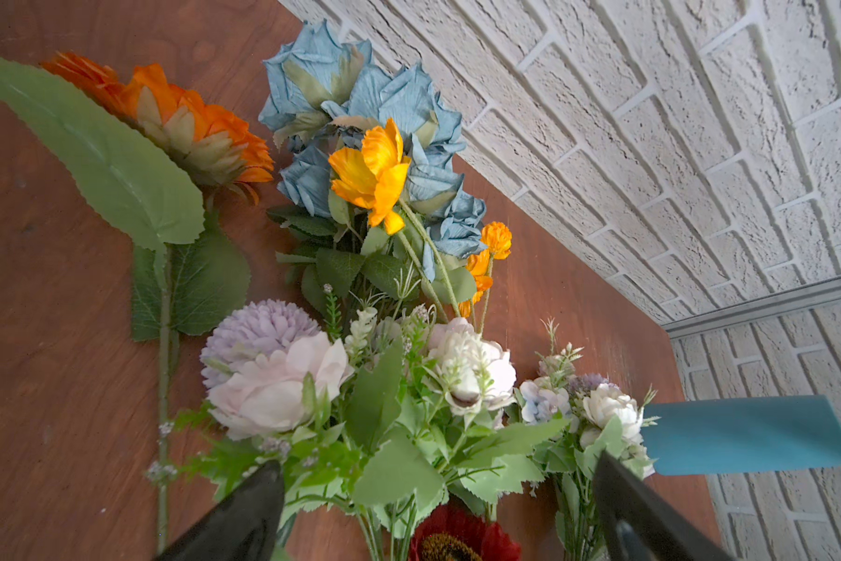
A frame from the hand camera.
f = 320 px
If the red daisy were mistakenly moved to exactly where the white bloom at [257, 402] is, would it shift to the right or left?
left

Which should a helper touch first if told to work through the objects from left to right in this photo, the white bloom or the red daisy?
the white bloom

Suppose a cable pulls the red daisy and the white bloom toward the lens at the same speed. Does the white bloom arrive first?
yes

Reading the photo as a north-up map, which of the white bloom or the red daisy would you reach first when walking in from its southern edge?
the red daisy

